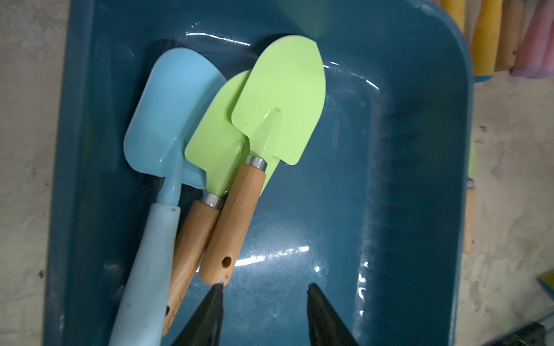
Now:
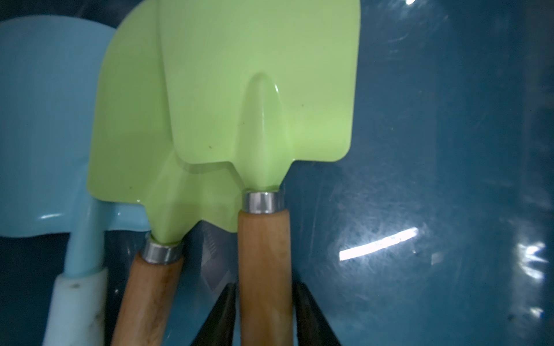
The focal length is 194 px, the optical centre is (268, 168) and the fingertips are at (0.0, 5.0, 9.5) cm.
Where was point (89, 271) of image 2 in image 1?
[176, 203]
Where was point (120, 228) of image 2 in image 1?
[185, 184]
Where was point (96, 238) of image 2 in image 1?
[181, 184]
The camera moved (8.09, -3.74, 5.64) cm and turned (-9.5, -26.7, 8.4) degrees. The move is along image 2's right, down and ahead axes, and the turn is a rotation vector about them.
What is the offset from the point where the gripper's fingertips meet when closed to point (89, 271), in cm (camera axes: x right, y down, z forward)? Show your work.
In image 1: (176, 203)
Lens distortion: small
Without the rotation = (176, 203) rotated by (9.5, 26.7, -8.4) degrees = (276, 174)
Disparity in x = 276 − 89 = 187 px
Pixels from centre = 276 − 268 = 8 px
Depth = (focal length × move right − pixels from centre × move ahead) ÷ disparity = (194 × 8.09 − 8 × 5.64) ÷ 187 = (1569.46 − 45.12) ÷ 187 = 1524.34 ÷ 187 = 8.2 cm
Right of the camera ≈ -7.7 cm
Down from the camera ≈ 4.1 cm
From the fingertips = (right, down, depth) − fingertips = (-7.7, 4.1, 8.2) − (0.0, 5.0, 9.5) = (-7.7, -0.9, -1.3) cm
Between the fingers? no
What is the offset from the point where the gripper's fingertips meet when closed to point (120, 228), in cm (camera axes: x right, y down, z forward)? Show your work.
In image 1: (185, 184)
Lens distortion: small
Without the rotation = (185, 184) rotated by (9.5, 26.7, -8.4) degrees = (281, 156)
Disparity in x = 281 − 120 = 161 px
Pixels from centre = 281 − 268 = 13 px
Depth = (focal length × move right − pixels from centre × move ahead) ÷ disparity = (194 × 8.09 − 13 × 5.64) ÷ 161 = (1569.46 − 73.32) ÷ 161 = 1496.14 ÷ 161 = 9.3 cm
Right of the camera ≈ -7.2 cm
Down from the camera ≈ 2.7 cm
From the fingertips = (right, down, depth) − fingertips = (-7.2, 2.7, 9.3) − (0.0, 5.0, 9.5) = (-7.2, -2.3, -0.2) cm
Between the fingers? no
